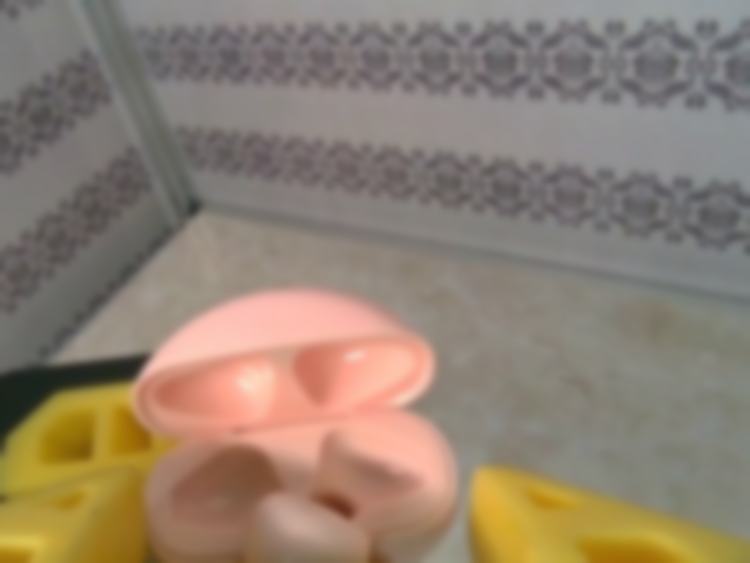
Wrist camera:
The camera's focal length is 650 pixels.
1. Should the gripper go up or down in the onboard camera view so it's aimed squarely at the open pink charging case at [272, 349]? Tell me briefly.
Up, in the image.
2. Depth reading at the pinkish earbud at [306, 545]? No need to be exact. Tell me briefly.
Roughly 9 cm from the viewpoint.
